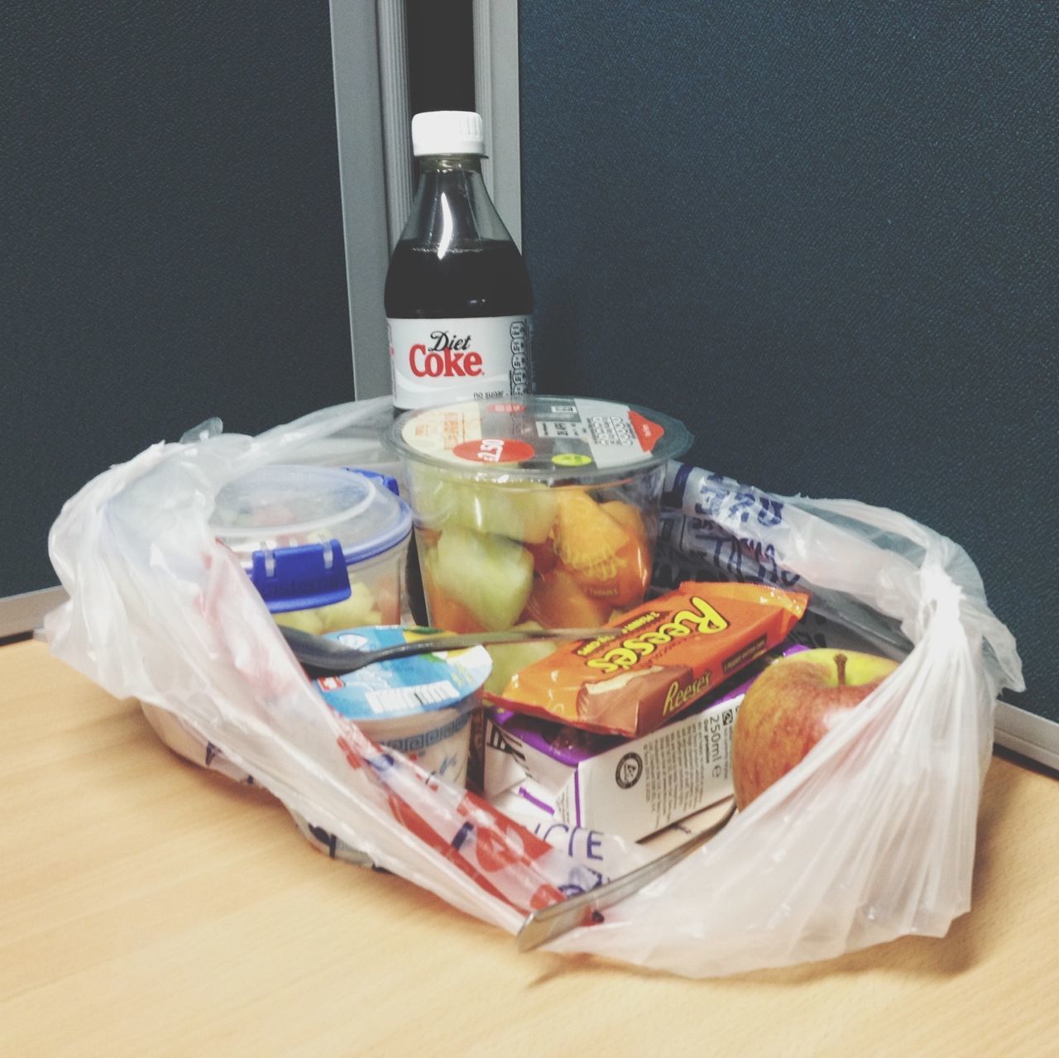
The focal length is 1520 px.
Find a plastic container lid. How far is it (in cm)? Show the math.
Position in the image: (540, 438)
Edges: (388, 437), (692, 438)
Size in the image = √((692 - 388)² + (438 - 437)²) = 304 px
Actual size ≈ 12.8 cm
Distance = focal length · actual size / size in the image = 1520 · 12.8 / 304 = 64.0 cm
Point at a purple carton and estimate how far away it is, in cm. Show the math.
Position in the image: (617, 763)
Edges: (484, 782), (729, 751)
Size in the image = √((729 - 484)² + (782 - 751)²) = 247 px
Actual size ≈ 8.9 cm
Distance = focal length · actual size / size in the image = 1520 · 8.9 / 247 = 54.8 cm
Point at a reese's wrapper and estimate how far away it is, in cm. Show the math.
Position in the image: (655, 658)
Edges: (505, 706), (808, 596)
Size in the image = √((808 - 505)² + (706 - 596)²) = 322 px
Actual size ≈ 12.0 cm
Distance = focal length · actual size / size in the image = 1520 · 12.0 / 322 = 56.6 cm
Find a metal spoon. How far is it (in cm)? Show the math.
Position in the image: (442, 641)
Edges: (295, 657), (613, 631)
Size in the image = √((613 - 295)² + (657 - 631)²) = 319 px
Actual size ≈ 11.6 cm
Distance = focal length · actual size / size in the image = 1520 · 11.6 / 319 = 55.3 cm
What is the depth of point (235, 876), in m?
0.530
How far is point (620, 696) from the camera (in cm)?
53.7
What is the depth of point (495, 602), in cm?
61.3
